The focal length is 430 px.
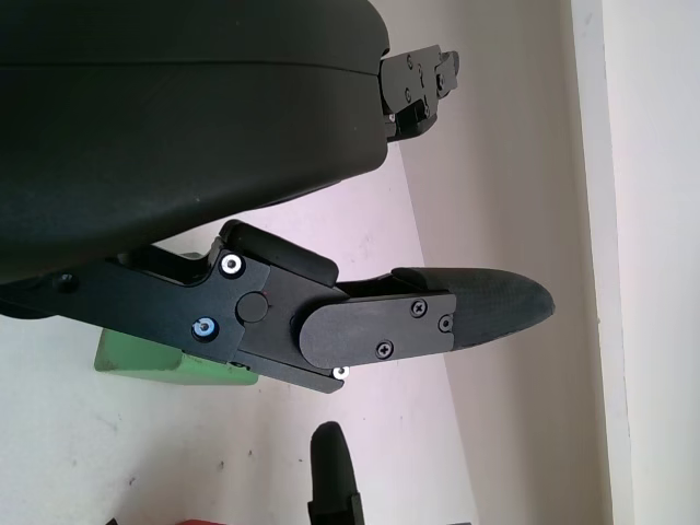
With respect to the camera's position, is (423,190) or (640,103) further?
(423,190)

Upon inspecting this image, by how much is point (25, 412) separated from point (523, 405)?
2.159 feet

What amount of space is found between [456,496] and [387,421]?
0.233 meters

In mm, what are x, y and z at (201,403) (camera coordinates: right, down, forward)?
(-73, 71, 210)

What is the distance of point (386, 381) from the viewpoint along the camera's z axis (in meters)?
0.395

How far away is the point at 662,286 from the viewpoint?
538 millimetres

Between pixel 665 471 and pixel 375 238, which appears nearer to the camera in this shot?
pixel 375 238

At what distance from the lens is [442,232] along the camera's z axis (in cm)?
64.7

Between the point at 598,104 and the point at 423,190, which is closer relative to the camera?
the point at 598,104

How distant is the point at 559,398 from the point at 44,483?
651 mm

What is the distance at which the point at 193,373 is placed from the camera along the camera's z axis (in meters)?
0.153

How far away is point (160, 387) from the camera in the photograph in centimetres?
19.1

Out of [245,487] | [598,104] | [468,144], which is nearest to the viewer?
[245,487]

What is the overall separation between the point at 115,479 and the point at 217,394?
0.061m

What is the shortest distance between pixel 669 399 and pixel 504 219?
12.95 inches

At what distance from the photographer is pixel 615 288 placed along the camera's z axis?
511 millimetres

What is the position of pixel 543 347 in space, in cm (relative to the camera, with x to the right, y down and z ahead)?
(28.1, 12.9, 61.9)

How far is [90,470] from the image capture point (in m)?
0.157

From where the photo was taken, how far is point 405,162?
0.647 meters

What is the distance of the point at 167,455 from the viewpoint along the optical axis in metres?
0.188

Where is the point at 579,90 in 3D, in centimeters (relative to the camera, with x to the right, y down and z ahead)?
(25.6, -18.7, 47.4)

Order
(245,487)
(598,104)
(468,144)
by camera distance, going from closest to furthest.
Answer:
1. (245,487)
2. (598,104)
3. (468,144)

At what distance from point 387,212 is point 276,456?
35.2cm
